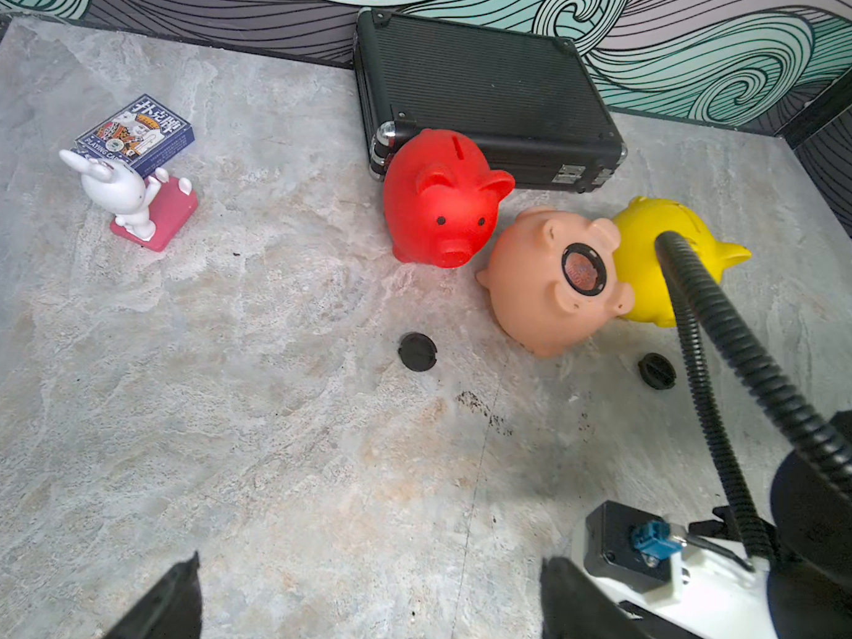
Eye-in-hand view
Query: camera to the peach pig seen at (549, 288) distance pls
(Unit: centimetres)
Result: 33.9 centimetres
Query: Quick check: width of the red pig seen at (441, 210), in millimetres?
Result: 111 millimetres
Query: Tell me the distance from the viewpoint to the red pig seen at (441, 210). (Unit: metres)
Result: 0.354 metres
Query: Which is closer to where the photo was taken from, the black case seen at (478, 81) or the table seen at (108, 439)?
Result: the table
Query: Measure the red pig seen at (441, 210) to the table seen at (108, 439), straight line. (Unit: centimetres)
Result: 31.2 centimetres
